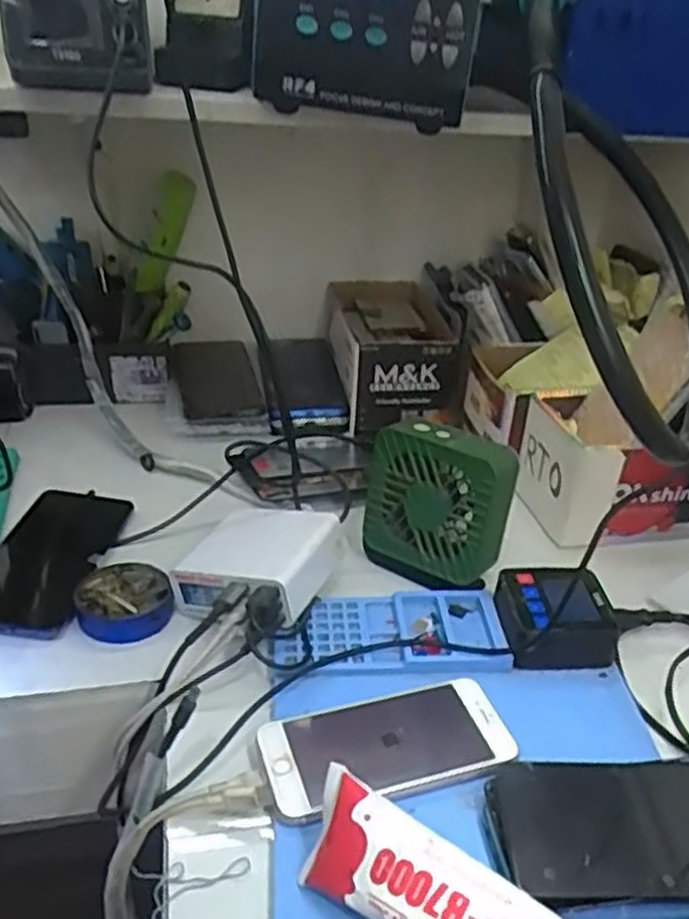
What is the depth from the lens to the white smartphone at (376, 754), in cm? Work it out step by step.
Opposite edges: (263, 779), (498, 715)
Actual size across the view ≈ 13.4 cm
Size in the image = √((498 − 263)² + (779 − 715)²) = 244 px
Focal length ≈ 800 px
Distance from the camera = focal length × actual size ÷ size in the image = 800 × 13.4 ÷ 244 = 43.9 cm
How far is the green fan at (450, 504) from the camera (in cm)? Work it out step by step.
Opposite edges: (439, 423), (439, 590)
Actual size across the view ≈ 11.6 cm
Size in the image = 590 − 423 = 167 px
Distance from the camera = focal length × actual size ÷ size in the image = 800 × 11.6 ÷ 167 = 55.6 cm
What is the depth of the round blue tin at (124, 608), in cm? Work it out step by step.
Opposite edges: (74, 603), (174, 603)
Actual size across the view ≈ 6.7 cm
Size in the image = 174 − 74 = 100 px
Distance from the camera = focal length × actual size ÷ size in the image = 800 × 6.7 ÷ 100 = 53.6 cm
